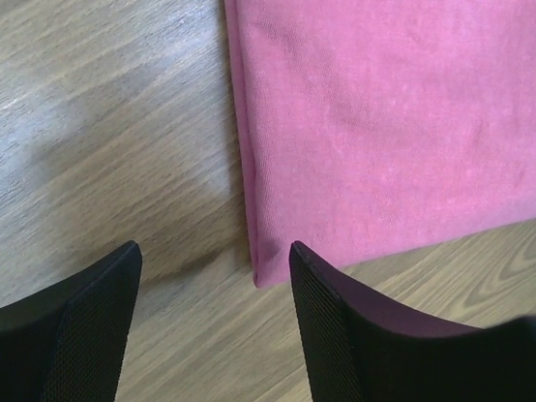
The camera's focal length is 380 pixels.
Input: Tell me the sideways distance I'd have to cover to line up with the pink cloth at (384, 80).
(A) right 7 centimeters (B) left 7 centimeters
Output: A
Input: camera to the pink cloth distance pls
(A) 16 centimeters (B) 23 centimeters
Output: A
